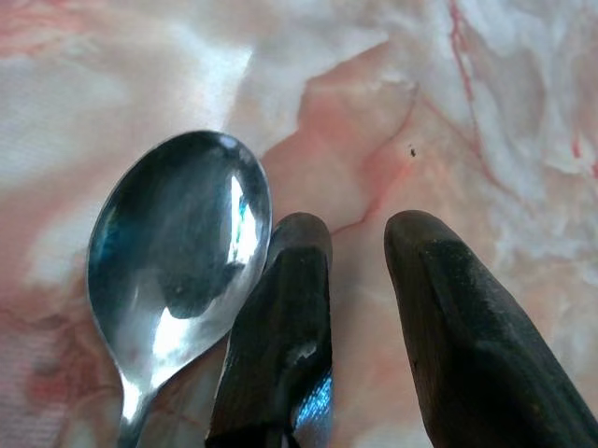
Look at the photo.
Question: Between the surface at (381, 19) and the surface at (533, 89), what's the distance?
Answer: 11.1 centimetres

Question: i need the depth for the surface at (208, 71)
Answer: 11.8 centimetres

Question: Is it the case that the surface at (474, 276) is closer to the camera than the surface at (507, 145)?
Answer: yes

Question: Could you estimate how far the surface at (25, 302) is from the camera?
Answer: 8.2 centimetres

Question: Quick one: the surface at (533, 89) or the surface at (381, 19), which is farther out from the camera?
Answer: the surface at (533, 89)

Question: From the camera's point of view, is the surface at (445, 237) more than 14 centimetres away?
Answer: no

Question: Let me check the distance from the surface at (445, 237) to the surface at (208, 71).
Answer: 8.7 centimetres

